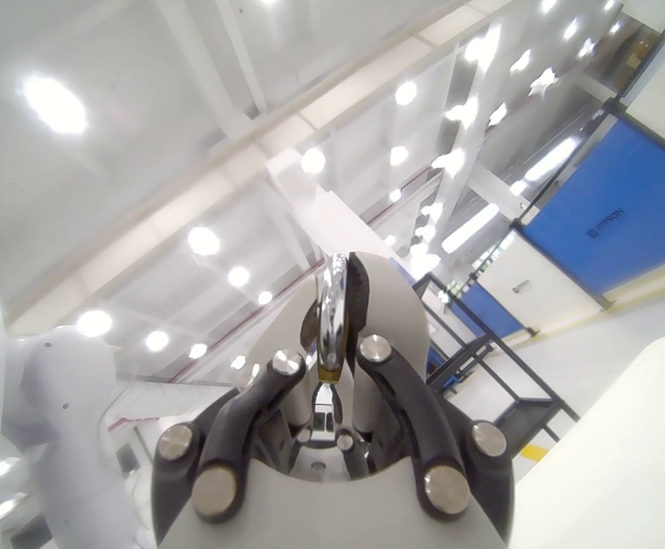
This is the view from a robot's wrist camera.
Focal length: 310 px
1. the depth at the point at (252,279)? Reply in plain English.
Close to 520cm.
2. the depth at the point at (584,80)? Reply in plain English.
Close to 541cm.
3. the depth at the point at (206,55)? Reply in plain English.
Close to 255cm.
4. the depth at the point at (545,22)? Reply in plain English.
Close to 409cm.
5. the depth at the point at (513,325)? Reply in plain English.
Close to 345cm.
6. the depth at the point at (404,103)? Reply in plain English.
Close to 414cm.
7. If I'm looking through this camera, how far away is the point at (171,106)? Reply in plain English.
279cm from the camera.
